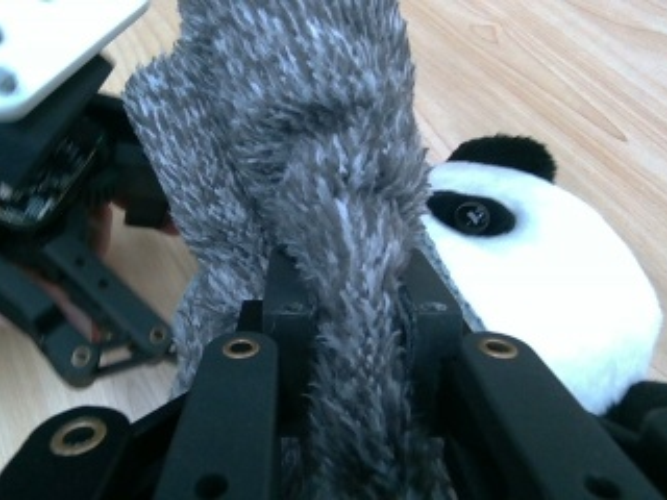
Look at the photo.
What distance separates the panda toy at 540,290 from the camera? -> 122 mm.
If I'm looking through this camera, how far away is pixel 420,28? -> 289 mm.
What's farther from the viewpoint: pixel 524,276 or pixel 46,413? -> Pixel 46,413.
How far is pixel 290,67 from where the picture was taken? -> 82 mm.
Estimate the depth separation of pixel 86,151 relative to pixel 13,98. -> 50 mm.
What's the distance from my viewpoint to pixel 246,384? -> 62 mm.
